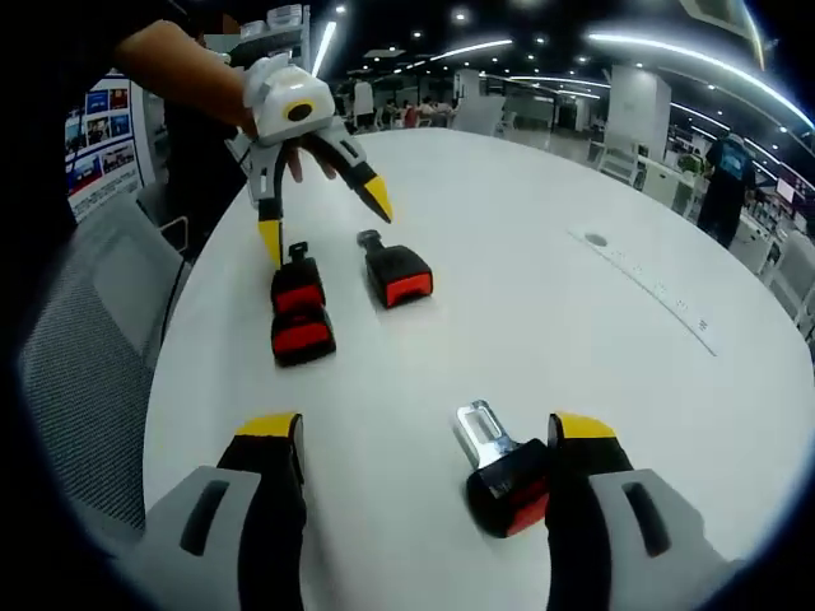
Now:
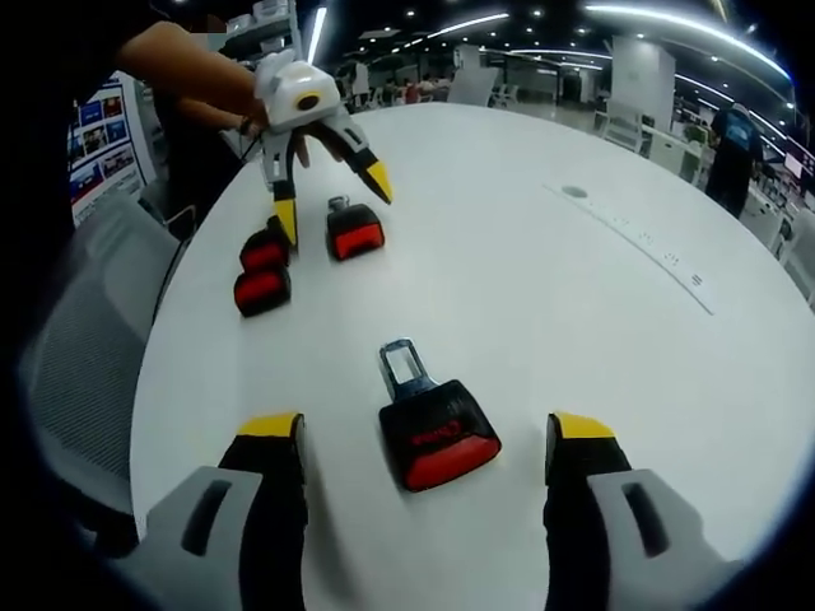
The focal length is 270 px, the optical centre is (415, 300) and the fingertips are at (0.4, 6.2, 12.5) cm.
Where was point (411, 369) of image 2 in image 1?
[489, 429]
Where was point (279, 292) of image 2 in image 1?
[324, 341]
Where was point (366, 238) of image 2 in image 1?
[415, 286]
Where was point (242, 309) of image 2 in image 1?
[279, 357]
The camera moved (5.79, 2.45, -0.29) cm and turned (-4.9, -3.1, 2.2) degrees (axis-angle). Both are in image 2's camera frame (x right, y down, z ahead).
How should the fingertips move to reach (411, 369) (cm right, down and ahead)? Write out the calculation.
Same point in image 1: (489, 429)
Lens distortion: too large to triangulate
Depth ≈ 16.4 cm
Right of the camera = (x - centre x) * depth / focal length = (411 - 415) * 16.4 / 270 = -0.2 cm
Down from the camera = (y - centre y) * depth / focal length = (369 - 300) * 16.4 / 270 = 4.2 cm
Offset = (right, down, depth) - fingertips = (-0.2, 4.2, 16.4) - (0.4, 6.2, 12.5) = (-0.6, -2.0, 3.9) cm
If I closed now, would that point be between the fingertips? no
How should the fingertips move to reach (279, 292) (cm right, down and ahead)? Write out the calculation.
Same point in image 1: (324, 341)
Lens distortion: too large to triangulate
Depth ≈ 20.7 cm
Right of the camera ≈ -11.5 cm
Down from the camera ≈ -0.7 cm
Offset = (right, down, depth) - fingertips = (-11.5, -0.7, 20.7) - (0.4, 6.2, 12.5) = (-11.9, -6.9, 8.2) cm
If I closed now, would that point be between the fingertips? no
